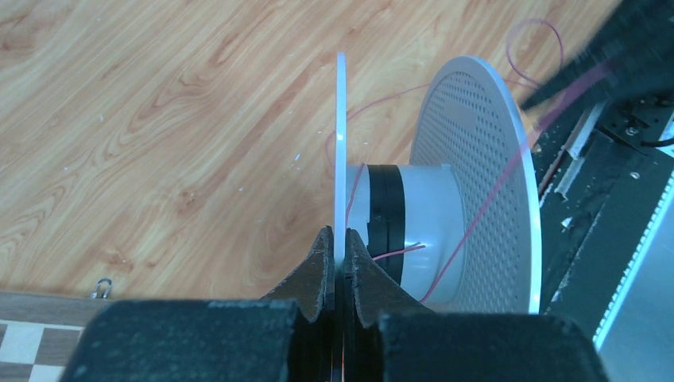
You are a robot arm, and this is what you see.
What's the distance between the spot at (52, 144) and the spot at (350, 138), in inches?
12.7 inches
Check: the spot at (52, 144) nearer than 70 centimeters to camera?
yes
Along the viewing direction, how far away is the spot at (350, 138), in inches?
15.4 inches
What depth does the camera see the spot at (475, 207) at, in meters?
0.153 meters
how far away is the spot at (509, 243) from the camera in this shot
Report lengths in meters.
0.123 meters
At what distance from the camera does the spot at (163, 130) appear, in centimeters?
37.7 centimeters
